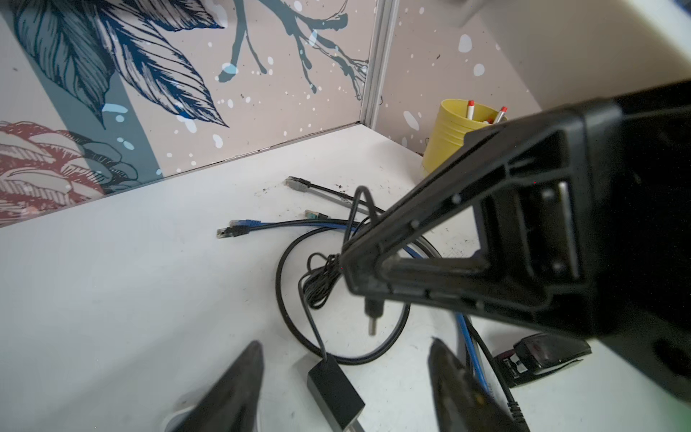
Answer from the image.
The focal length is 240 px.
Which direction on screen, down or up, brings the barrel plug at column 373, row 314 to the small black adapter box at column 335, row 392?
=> Down.
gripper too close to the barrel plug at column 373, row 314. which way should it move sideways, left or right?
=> Left.
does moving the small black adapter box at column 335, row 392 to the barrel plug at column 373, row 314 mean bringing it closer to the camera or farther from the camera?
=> Closer.
